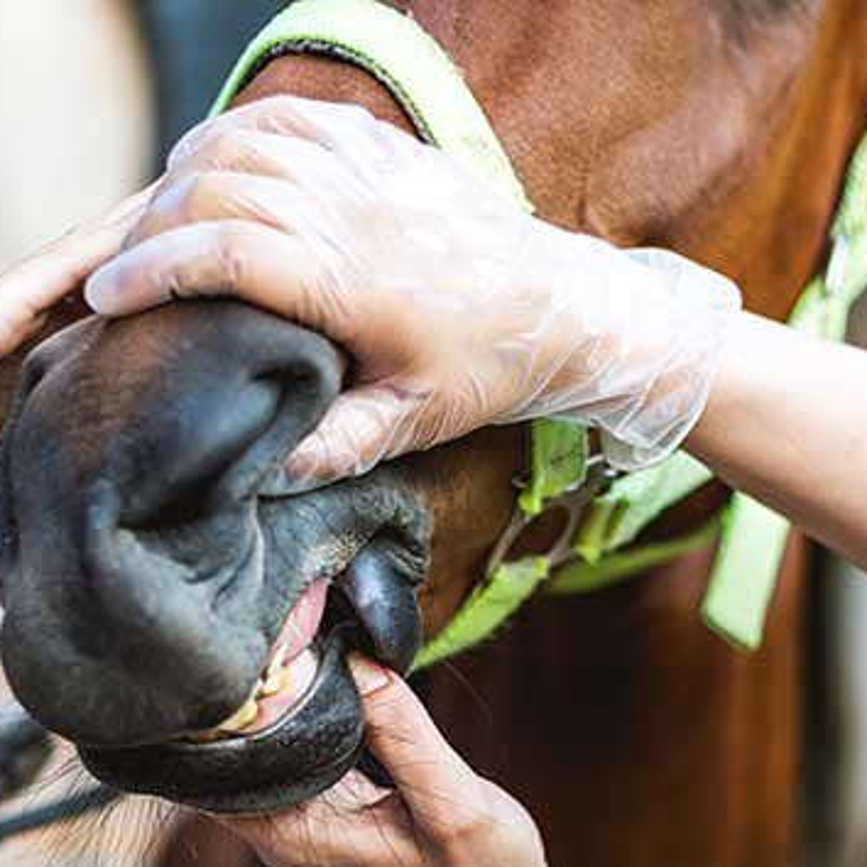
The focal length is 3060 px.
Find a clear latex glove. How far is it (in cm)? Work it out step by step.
Pixel: (420, 290)
Opposite edges: (150, 202), (709, 388)
Apparent size = sqrt((709 - 150)^2 + (388 - 202)^2) = 589 px
Actual size: about 18.9 cm
Depth = focal length * actual size / apparent size = 3060 * 18.9 / 589 = 98.2 cm
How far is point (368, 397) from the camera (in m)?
0.982
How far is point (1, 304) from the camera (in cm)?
104.0
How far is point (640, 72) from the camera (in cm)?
112.3
